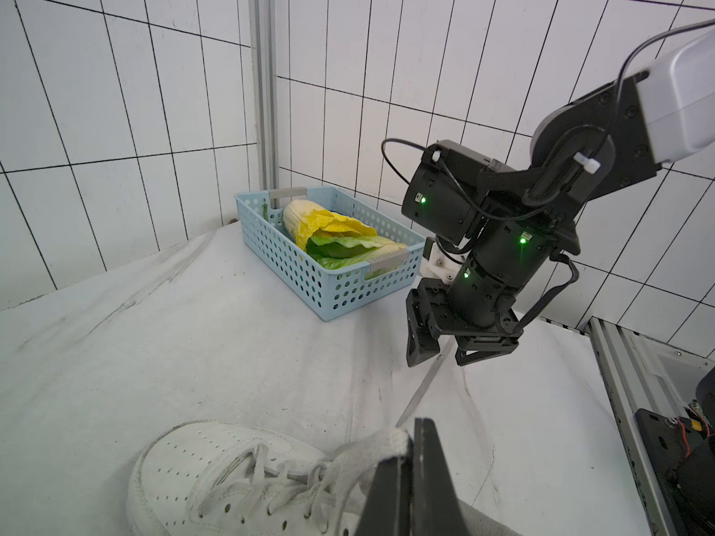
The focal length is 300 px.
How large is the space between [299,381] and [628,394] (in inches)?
16.77

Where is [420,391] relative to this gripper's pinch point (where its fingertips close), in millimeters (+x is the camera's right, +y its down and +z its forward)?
(61, 81, 241)

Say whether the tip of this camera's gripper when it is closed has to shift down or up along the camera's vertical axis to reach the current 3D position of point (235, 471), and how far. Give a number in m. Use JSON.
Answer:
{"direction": "down", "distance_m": 0.070}

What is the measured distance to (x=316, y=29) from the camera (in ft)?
1.757

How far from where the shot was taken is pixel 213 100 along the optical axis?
550mm

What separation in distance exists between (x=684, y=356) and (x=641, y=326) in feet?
0.219

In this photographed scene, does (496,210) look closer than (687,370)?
Yes

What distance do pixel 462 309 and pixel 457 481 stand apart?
0.485ft

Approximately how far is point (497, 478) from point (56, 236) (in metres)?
0.571

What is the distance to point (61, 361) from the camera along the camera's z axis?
33.1 centimetres

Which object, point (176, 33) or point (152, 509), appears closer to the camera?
point (152, 509)

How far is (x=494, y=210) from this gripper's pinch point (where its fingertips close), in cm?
16.7

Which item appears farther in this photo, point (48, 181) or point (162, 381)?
point (48, 181)

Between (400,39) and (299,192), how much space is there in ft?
0.981

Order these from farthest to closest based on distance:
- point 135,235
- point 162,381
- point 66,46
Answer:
point 135,235, point 66,46, point 162,381

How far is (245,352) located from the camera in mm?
359

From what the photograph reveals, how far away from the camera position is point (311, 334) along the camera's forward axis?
1.289 ft

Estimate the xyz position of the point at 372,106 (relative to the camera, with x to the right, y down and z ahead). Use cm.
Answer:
(3.1, -26.9, 53.8)

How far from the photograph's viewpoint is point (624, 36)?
35.0cm

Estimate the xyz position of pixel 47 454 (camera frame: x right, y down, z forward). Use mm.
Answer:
(-235, 134, 262)

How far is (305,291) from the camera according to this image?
16.80 inches

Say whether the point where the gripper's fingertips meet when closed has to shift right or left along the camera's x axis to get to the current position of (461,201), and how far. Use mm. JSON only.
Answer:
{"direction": "right", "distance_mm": 63}

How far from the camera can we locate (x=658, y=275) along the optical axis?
42.3 centimetres

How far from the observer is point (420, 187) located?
0.699 ft

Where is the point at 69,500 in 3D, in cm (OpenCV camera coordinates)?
(-20.0, 15.3, 23.9)

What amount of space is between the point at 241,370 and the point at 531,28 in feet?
1.822

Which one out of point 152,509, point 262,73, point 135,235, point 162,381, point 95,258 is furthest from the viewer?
point 262,73
